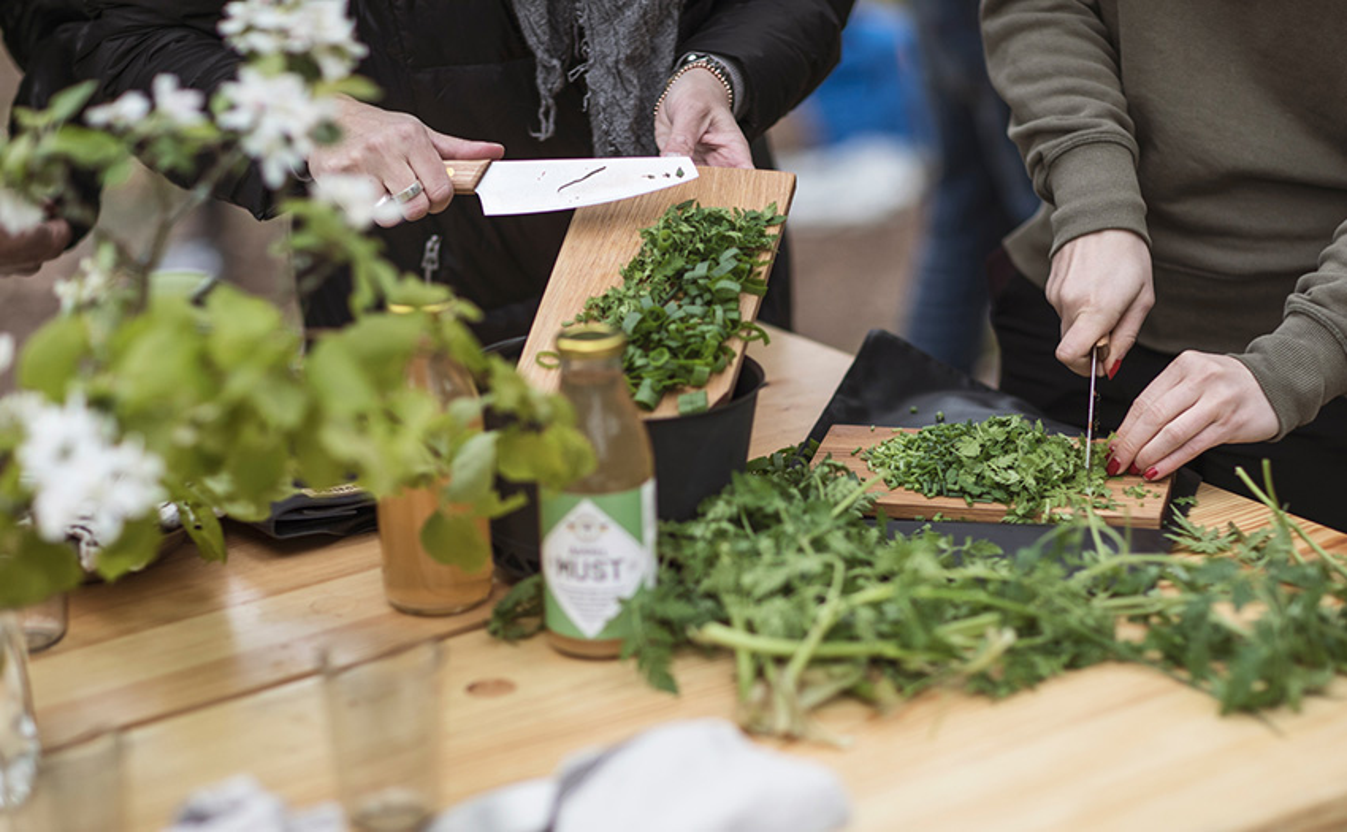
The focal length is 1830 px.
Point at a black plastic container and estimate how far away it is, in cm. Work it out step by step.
Pixel: (677, 465)
Edges: (493, 534), (756, 408)
Size in the image = √((756 − 493)² + (534 − 408)²) = 292 px
Actual size ≈ 19.3 cm
Depth = focal length × actual size ÷ size in the image = 1830 × 19.3 ÷ 292 = 121.0 cm
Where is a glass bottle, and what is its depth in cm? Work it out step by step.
Pixel: (599, 503)
Edges: (593, 655), (606, 328)
Size in the image = √((606 − 593)² + (655 − 328)²) = 327 px
Actual size ≈ 19.9 cm
Depth = focal length × actual size ÷ size in the image = 1830 × 19.9 ÷ 327 = 111.4 cm
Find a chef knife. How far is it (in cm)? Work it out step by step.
Pixel: (561, 181)
Edges: (454, 187), (694, 175)
Size in the image = √((694 − 454)² + (187 − 175)²) = 240 px
Actual size ≈ 18.7 cm
Depth = focal length × actual size ÷ size in the image = 1830 × 18.7 ÷ 240 = 142.6 cm
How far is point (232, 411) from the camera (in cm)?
97.4
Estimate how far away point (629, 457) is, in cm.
111.4
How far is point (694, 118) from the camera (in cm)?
157.5
